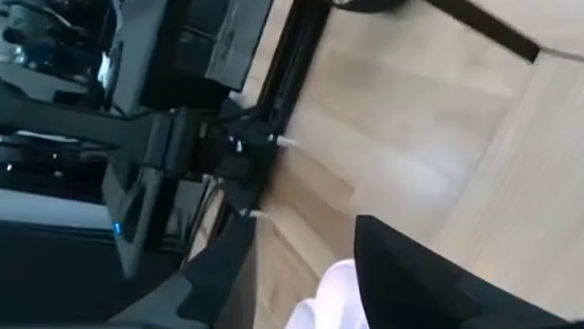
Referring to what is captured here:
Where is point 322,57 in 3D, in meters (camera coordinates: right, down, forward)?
(0.037, -0.132, 0.534)

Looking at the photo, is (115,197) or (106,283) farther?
(106,283)

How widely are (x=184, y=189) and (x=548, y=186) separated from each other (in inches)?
28.84

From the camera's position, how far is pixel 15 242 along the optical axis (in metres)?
3.005

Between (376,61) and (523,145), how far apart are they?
0.224 metres

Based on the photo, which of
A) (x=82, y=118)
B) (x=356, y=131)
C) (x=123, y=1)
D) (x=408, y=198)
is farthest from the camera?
(x=123, y=1)

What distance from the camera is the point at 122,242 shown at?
903 millimetres

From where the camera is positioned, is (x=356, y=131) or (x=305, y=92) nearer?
(x=356, y=131)

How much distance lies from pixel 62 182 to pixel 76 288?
962mm

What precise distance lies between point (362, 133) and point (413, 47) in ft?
0.313

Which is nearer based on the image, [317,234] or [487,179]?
[487,179]

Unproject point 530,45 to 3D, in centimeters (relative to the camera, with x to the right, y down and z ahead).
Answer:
(16.6, -8.3, 30.4)

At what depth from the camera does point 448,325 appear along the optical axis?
6.3cm

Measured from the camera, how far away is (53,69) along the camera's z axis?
3.301m

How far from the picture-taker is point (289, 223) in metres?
0.519

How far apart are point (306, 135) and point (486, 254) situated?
306 millimetres

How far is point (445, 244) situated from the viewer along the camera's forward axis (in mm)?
276

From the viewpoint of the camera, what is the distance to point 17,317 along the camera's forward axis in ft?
8.867

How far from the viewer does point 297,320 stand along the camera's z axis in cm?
41.4

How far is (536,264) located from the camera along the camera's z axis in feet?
0.746

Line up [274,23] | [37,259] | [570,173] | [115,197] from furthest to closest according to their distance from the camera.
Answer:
[37,259]
[115,197]
[274,23]
[570,173]

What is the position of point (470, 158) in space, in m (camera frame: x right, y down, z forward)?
(0.134, -0.005, 0.327)

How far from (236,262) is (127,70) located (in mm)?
934
